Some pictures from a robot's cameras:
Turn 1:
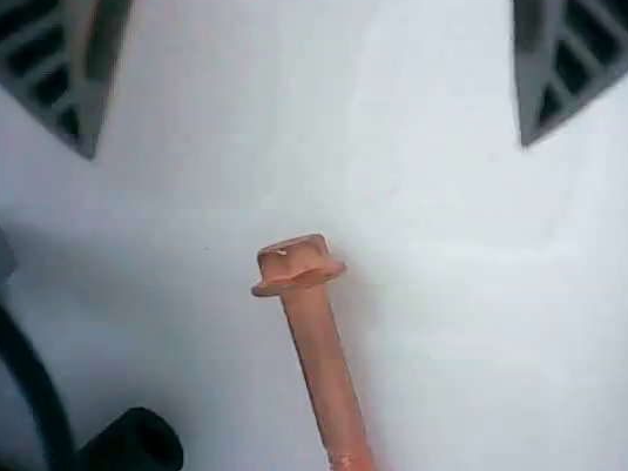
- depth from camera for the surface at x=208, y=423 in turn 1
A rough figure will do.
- Roughly 23 centimetres
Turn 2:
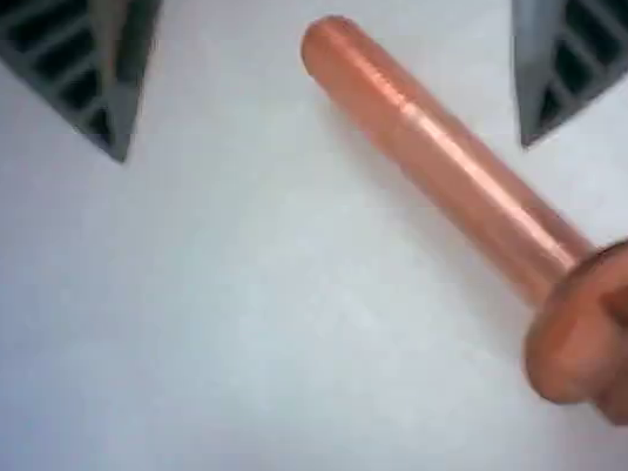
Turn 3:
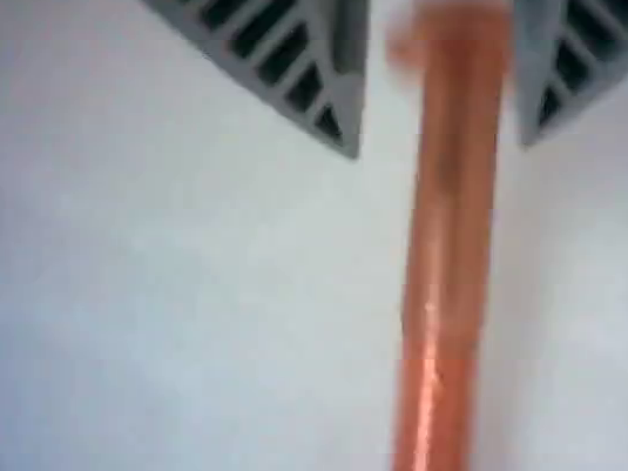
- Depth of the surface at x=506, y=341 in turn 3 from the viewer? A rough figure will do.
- Roughly 19 centimetres
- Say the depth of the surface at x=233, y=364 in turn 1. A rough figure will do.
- Roughly 23 centimetres
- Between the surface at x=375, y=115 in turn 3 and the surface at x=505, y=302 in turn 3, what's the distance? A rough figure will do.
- Roughly 8 centimetres
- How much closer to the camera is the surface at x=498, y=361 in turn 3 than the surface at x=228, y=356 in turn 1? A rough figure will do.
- 4 centimetres
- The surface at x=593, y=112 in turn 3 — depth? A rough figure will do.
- Roughly 15 centimetres
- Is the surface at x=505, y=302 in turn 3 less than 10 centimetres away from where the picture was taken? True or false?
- False
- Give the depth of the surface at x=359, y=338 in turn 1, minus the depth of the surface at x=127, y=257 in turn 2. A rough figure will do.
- 10 centimetres
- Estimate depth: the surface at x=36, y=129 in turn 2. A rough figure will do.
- Roughly 12 centimetres
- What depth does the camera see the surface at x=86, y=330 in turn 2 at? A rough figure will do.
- Roughly 14 centimetres
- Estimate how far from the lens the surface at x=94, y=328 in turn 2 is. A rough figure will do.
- Roughly 14 centimetres
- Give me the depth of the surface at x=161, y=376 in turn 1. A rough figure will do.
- Roughly 22 centimetres
